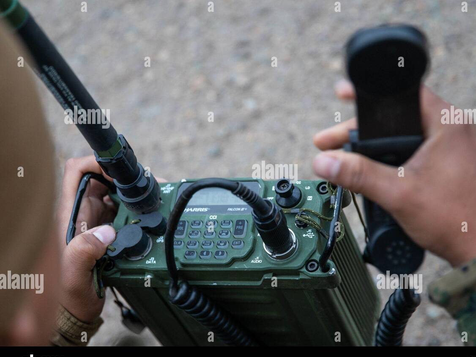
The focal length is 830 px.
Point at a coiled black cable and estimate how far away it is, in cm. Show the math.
Pixel: (192, 293)
Endpoints: (209, 328), (210, 177)
Size in the image = √((210 − 209)² + (328 − 177)²) = 151 px
Real size ≈ 12.2 cm
Depth = focal length × real size / size in the image = 830 × 12.2 / 151 = 67.1 cm
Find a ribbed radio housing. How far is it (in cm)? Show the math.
Pixel: (264, 288)
Endpoints: (108, 284), (374, 286)
Size in the image = √((374 − 108)² + (286 − 284)²) = 266 px
Real size ≈ 22.3 cm
Depth = focal length × real size / size in the image = 830 × 22.3 / 266 = 69.6 cm
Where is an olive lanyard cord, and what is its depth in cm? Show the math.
Pixel: (324, 218)
Endpoints: (282, 212), (362, 214)
Size in the image = √((362 − 282)² + (214 − 212)²) = 80 px
Real size ≈ 6.4 cm
Depth = focal length × real size / size in the image = 830 × 6.4 / 80 = 66.4 cm
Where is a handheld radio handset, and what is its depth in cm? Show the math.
Pixel: (387, 126)
Endpoints: (387, 25), (391, 272)
Size in the image = √((391 − 387)² + (272 − 25)²) = 247 px
Real size ≈ 16.7 cm
Depth = focal length × real size / size in the image = 830 × 16.7 / 247 = 56.1 cm
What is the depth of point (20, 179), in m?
0.460
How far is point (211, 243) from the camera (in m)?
0.682
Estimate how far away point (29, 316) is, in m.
0.487
